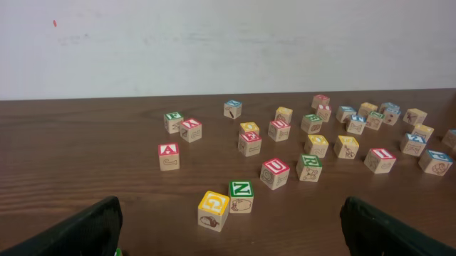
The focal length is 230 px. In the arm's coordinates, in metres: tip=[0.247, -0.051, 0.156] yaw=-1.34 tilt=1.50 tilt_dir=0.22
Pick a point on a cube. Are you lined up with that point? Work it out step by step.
Cube: pixel (169, 150)
Where the gripper would land if lowered vertically: below the picture
Gap right in the picture ≈ -0.081 m
Gap up in the picture ≈ 0.224 m
Picture right, in the arm's axes = (cos(yaw), sin(yaw)) = (cos(-1.34), sin(-1.34)) = (0.229, -0.973)
Picture up, in the arm's axes = (-sin(yaw), cos(yaw)) = (0.973, 0.229)
Move = gap right × picture right + gap up × picture up = -0.081 × (0.229, -0.973) + 0.224 × (0.973, 0.229) = (0.199, 0.130) m
Target = tip + move = (0.247, -0.051) + (0.199, 0.130) = (0.446, 0.079) m
Distance to move = √(0.199² + 0.130²) = 0.238 m
Lined up (within 0.02 m)? 0.238 ≥ 0.02, so no
